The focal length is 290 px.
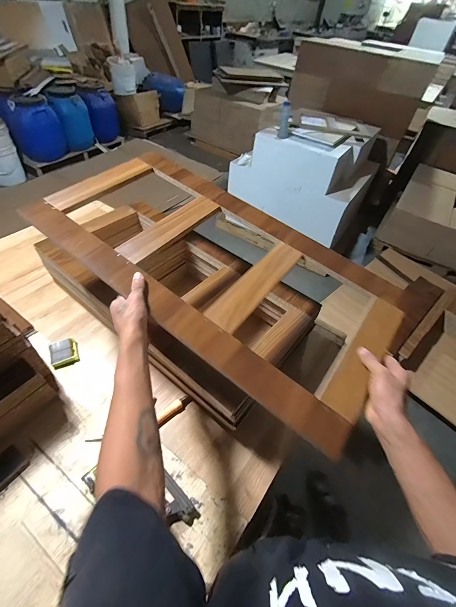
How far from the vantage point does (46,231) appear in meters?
0.602

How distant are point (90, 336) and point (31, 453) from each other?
0.311 metres

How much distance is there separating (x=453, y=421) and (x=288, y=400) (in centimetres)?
167.5

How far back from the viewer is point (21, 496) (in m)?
0.573

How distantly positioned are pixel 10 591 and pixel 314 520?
120.1 centimetres

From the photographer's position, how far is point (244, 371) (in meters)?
0.454

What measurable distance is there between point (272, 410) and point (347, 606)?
0.811ft

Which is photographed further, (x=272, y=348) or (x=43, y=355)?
(x=43, y=355)

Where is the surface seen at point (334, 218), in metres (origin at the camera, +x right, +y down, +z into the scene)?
(0.816, -0.653, 2.201)

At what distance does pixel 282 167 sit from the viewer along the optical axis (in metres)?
2.145

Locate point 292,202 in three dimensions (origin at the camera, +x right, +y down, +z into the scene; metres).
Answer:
(0.502, -0.795, 2.259)

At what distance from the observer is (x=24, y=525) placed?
21.35 inches

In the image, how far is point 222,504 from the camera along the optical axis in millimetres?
591

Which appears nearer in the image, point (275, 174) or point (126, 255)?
point (126, 255)

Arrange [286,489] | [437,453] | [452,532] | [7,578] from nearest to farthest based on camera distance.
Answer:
[452,532], [7,578], [286,489], [437,453]

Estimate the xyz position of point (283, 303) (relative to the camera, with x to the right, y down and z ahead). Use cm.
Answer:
(15.2, 0.0, 79.1)

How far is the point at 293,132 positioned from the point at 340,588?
2413 millimetres

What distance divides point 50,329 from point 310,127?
235.2 cm

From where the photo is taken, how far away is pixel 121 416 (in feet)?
1.212

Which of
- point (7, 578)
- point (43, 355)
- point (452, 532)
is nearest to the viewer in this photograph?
point (452, 532)

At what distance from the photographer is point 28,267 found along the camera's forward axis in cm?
101.4

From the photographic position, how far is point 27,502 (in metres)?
0.567

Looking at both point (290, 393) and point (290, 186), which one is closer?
point (290, 393)
